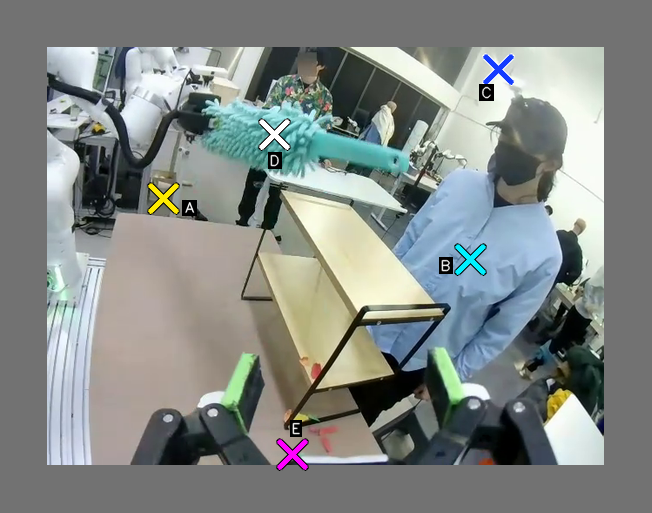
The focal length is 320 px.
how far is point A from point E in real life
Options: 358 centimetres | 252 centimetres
252 centimetres

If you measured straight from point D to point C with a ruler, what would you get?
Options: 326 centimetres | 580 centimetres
580 centimetres

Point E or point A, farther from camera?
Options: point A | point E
point A

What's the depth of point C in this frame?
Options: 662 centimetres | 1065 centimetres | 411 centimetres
411 centimetres

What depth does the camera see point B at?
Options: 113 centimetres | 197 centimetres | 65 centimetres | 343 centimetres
65 centimetres

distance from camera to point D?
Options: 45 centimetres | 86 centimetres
45 centimetres

